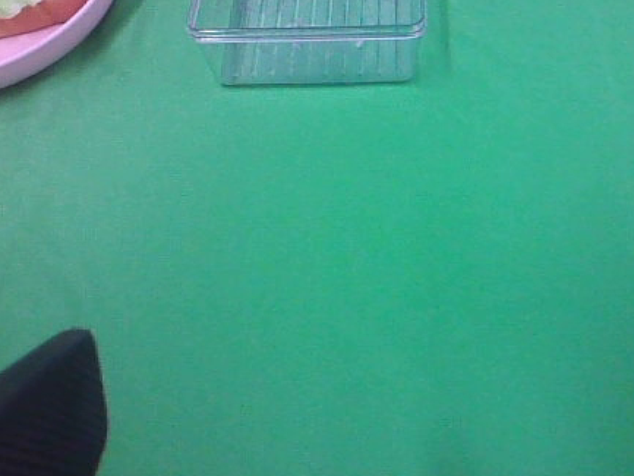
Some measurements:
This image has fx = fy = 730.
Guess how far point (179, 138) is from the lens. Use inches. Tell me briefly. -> Seen from the camera, point (179, 138) lies at a depth of 16.5 in.
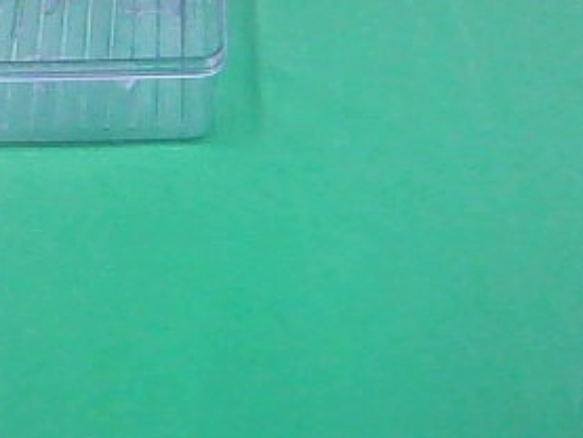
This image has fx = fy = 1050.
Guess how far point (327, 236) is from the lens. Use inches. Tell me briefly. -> Seen from the camera, point (327, 236) lies at a depth of 16.0 in.
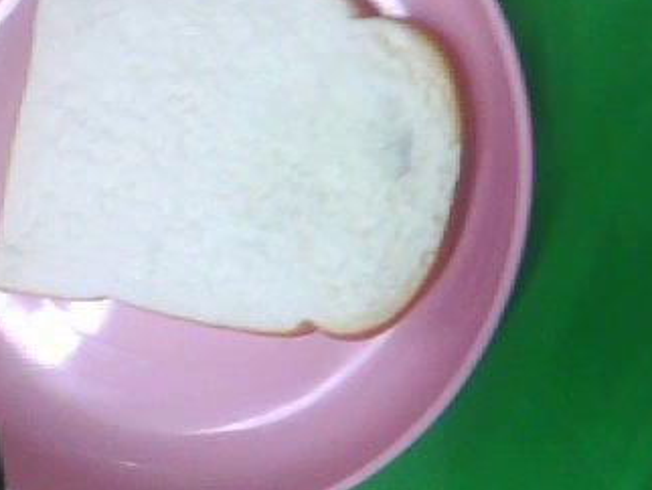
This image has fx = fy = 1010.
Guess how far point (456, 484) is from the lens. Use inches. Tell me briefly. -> Seen from the camera, point (456, 484) lies at a depth of 12.6 in.
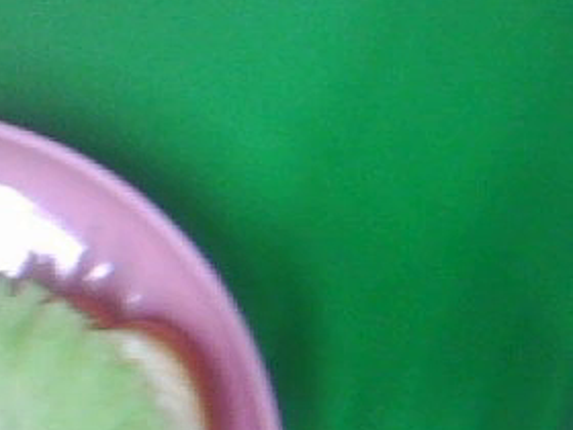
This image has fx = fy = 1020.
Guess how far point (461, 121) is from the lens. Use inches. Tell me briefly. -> Seen from the camera, point (461, 121) lies at a depth of 11.8 in.
